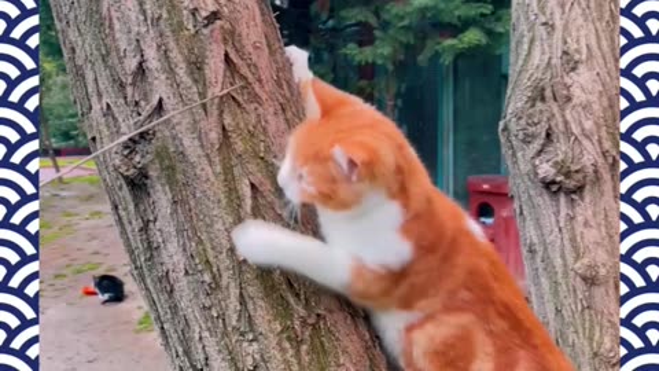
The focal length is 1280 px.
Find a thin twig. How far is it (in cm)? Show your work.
Location: (135, 133)
Endpoints: (39, 184), (242, 84)
Size in the image = √((242 − 39)² + (184 − 84)²) = 226 px
Real size ≈ 25.7 cm
Distance from the camera = focal length × real size ÷ size in the image = 1280 × 25.7 ÷ 226 = 145.6 cm
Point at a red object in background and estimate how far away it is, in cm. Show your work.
Location: (497, 219)
Endpoints: (479, 176), (522, 285)
Size in the image = √((522 − 479)² + (285 − 176)²) = 117 px
Real size ≈ 42.0 cm
Distance from the camera = focal length × real size ÷ size in the image = 1280 × 42.0 ÷ 117 = 459.5 cm
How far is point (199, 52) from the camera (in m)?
1.474
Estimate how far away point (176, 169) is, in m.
1.461
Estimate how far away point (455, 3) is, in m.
4.471
